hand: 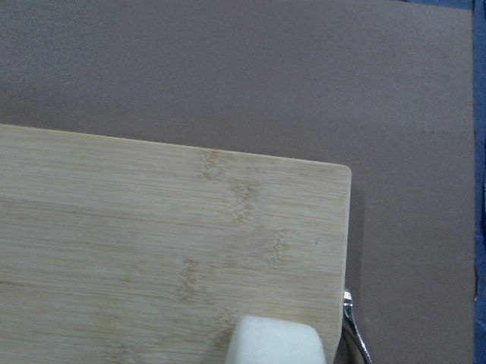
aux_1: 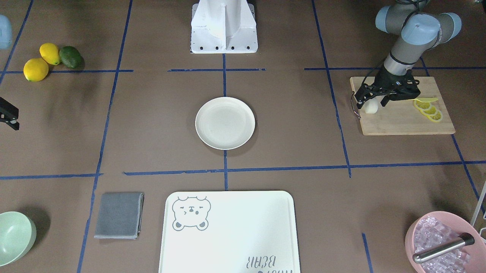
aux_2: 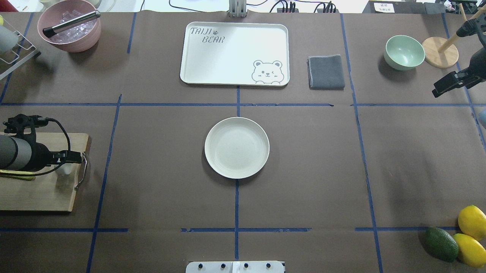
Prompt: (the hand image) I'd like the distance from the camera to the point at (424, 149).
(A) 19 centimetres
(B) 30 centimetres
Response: (A) 19 centimetres

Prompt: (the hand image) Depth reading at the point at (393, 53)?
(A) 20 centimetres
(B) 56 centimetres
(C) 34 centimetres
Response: (A) 20 centimetres

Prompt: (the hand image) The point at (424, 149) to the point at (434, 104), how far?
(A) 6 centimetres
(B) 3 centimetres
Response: (B) 3 centimetres

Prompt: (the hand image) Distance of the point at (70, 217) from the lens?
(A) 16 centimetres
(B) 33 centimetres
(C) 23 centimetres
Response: (A) 16 centimetres

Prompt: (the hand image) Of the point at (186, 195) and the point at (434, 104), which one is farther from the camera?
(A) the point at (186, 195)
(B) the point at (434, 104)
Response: (B) the point at (434, 104)

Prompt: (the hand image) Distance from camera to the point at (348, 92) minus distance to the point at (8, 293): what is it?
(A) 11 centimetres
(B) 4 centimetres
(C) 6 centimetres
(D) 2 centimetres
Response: (B) 4 centimetres

